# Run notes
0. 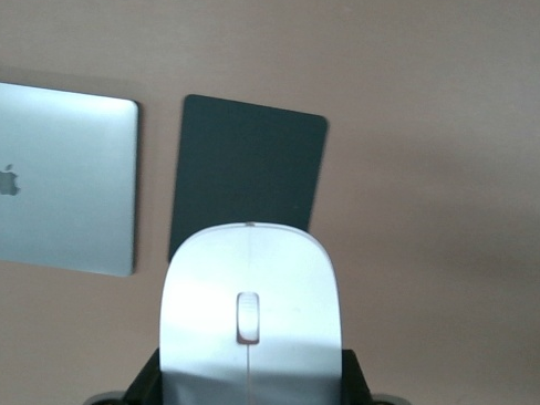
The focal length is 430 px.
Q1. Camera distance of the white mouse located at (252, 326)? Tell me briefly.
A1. 5.2 in, roughly.

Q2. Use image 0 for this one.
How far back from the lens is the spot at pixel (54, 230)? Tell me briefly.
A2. Somewhere near 20.5 in.

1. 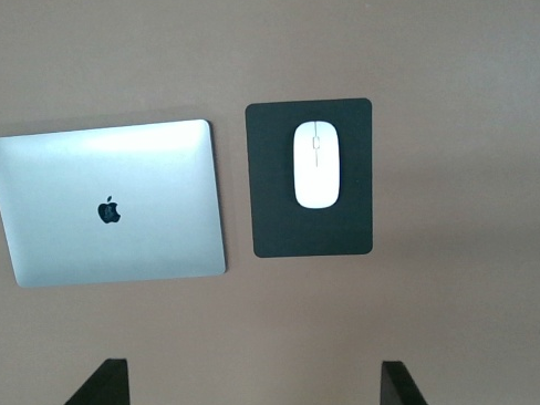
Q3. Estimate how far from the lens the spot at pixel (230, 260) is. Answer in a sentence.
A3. I'd estimate 23.7 in.

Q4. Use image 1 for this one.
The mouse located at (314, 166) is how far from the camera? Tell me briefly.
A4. 22.2 in, roughly.

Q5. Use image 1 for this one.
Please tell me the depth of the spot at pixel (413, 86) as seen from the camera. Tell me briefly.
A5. Roughly 21.6 in from the viewpoint.

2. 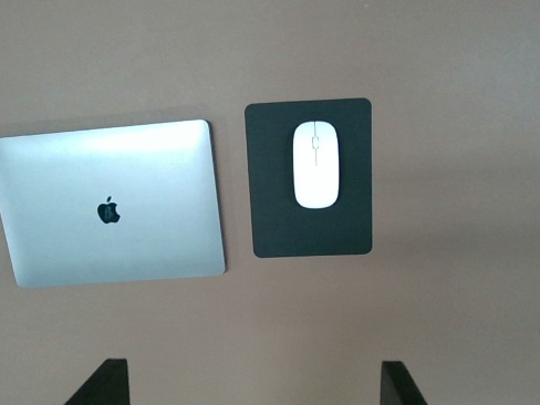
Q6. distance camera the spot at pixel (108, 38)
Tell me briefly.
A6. About 22.0 in.

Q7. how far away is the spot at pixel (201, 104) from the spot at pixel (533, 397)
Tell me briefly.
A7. 25.3 in

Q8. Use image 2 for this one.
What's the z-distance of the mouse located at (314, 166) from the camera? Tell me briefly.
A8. Roughly 22.2 in from the viewpoint.

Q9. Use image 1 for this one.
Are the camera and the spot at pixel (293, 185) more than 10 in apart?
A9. Yes.

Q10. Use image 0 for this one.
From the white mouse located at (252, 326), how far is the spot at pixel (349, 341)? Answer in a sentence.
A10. It's about 17.6 in.

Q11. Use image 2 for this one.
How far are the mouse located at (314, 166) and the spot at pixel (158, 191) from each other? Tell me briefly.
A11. approx 8.3 in

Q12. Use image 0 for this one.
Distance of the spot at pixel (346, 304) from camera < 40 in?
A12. Yes.

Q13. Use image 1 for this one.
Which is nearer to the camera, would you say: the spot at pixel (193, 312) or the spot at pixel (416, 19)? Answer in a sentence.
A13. That would be the spot at pixel (416, 19).

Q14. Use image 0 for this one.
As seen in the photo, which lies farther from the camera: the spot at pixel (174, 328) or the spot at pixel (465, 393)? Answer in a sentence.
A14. The spot at pixel (465, 393) is further.

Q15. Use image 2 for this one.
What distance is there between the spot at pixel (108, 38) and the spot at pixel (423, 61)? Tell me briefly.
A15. Roughly 15.8 in in a straight line.

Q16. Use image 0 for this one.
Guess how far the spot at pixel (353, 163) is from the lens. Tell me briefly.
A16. Approximately 19.2 in.

